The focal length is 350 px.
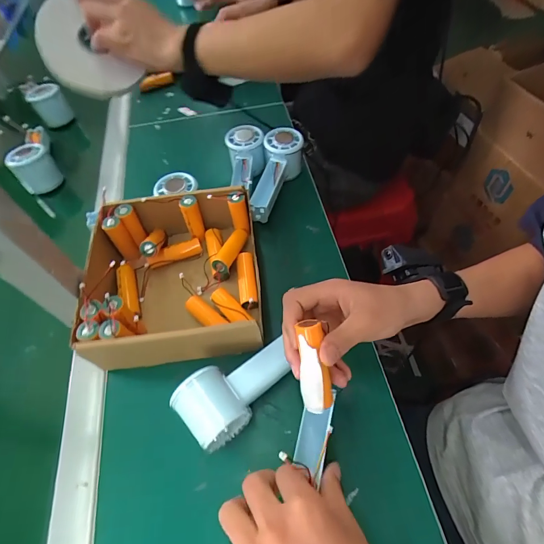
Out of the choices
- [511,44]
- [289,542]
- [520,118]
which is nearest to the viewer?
[289,542]

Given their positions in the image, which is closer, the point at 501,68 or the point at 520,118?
the point at 520,118

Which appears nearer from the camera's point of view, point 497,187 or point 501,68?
point 497,187

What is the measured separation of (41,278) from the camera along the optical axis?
0.328 m

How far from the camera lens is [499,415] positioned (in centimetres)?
36.8

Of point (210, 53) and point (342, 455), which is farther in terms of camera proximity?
point (210, 53)

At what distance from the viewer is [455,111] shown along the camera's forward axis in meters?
0.708

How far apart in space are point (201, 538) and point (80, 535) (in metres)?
0.112

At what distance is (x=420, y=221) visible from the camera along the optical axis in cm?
96.2

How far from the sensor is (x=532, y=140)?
57.5cm

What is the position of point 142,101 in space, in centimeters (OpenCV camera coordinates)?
(-25.5, -33.6, 68.5)

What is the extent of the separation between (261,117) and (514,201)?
508 millimetres

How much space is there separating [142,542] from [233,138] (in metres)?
0.486

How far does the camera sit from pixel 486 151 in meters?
0.671

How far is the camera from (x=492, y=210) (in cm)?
69.0

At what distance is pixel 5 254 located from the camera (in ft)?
0.956

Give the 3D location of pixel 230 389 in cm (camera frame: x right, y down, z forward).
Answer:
(-3.9, 11.1, 32.7)

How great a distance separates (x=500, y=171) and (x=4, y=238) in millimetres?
759

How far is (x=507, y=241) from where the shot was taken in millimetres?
694

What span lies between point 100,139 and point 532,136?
2.671ft

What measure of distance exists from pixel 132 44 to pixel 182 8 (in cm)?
73.0

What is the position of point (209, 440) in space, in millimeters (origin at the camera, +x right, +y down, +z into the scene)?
(-54, 146, 301)

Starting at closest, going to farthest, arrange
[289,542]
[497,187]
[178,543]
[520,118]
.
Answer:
[289,542]
[178,543]
[520,118]
[497,187]
